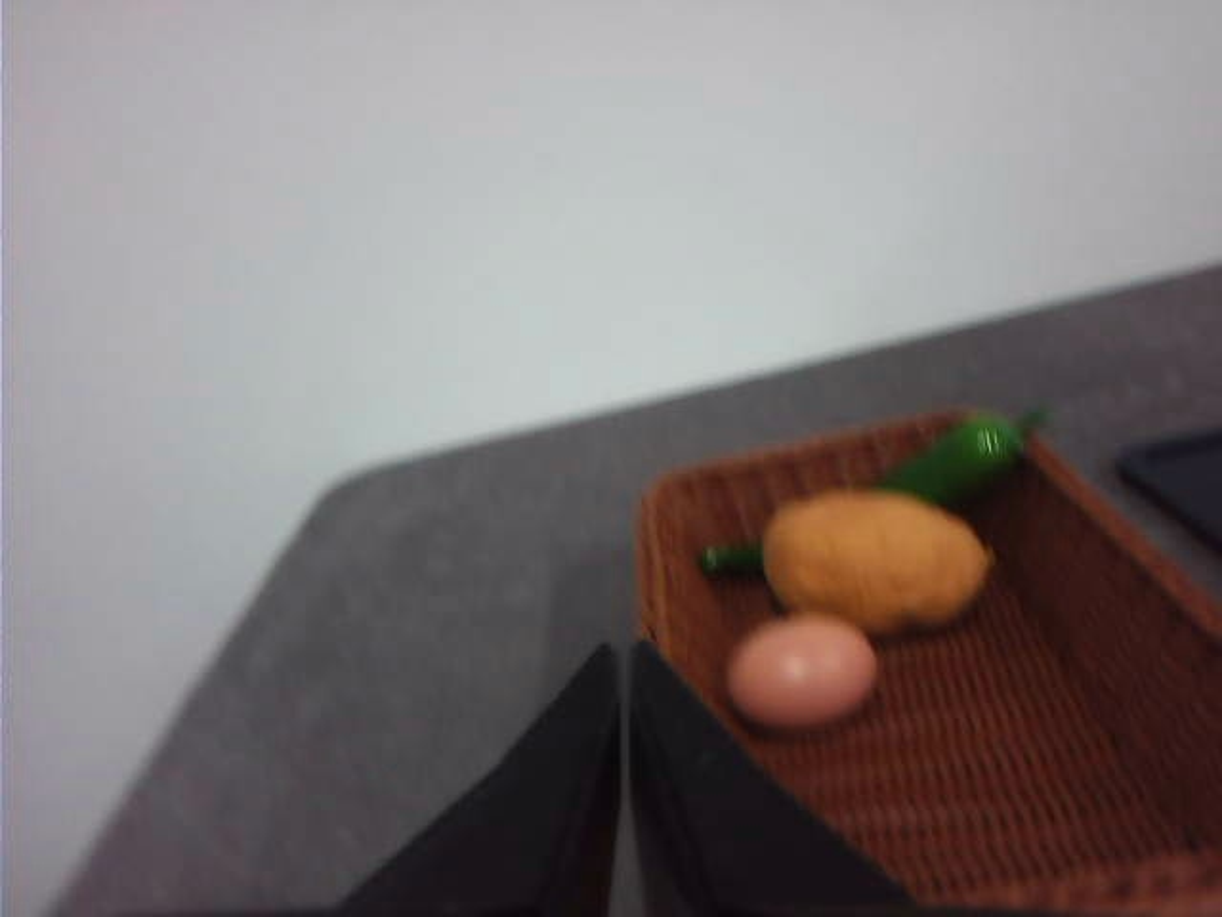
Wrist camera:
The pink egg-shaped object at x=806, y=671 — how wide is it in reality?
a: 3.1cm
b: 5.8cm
b

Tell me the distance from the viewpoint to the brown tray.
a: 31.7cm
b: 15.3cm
a

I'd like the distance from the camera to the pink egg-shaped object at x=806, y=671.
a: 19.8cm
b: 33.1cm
b

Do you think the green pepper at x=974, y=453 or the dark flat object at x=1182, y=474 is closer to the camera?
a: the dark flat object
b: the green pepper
b

